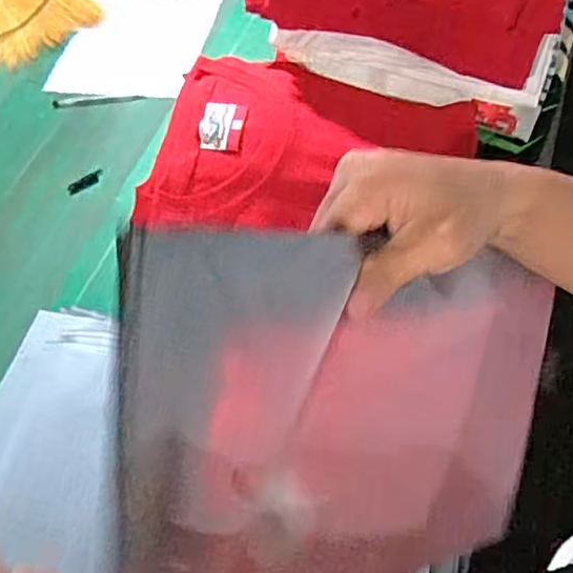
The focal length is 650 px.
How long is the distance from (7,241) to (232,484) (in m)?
0.626

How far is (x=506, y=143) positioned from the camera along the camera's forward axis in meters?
0.687

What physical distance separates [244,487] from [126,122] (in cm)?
70.8

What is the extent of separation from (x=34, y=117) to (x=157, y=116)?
0.171m

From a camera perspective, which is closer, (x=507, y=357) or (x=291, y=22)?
(x=507, y=357)

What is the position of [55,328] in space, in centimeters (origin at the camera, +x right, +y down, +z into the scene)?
(-24.3, 4.4, 70.5)

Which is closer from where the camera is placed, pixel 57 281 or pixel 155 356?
pixel 155 356

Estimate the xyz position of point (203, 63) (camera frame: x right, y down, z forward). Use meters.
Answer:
(-0.080, -0.218, 0.640)

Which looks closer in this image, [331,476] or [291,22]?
[331,476]

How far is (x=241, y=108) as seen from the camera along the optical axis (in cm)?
59.4

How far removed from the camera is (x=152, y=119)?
907 mm

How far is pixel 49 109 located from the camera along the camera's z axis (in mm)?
927

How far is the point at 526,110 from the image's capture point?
64.2 cm

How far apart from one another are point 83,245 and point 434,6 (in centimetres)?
48.1

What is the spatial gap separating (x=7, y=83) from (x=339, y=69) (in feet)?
1.901

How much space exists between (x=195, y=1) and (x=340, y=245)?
34.57 inches

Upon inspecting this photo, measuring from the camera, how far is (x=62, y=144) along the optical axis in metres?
0.891

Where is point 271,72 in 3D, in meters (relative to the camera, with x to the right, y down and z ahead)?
(-0.014, -0.206, 0.626)

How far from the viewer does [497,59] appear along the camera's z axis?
0.647 metres

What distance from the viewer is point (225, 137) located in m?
0.586

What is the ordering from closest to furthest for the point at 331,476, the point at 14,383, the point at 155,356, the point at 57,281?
the point at 155,356
the point at 331,476
the point at 14,383
the point at 57,281

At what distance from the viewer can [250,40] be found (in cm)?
89.5

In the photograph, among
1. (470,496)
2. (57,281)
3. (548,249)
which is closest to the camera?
(548,249)
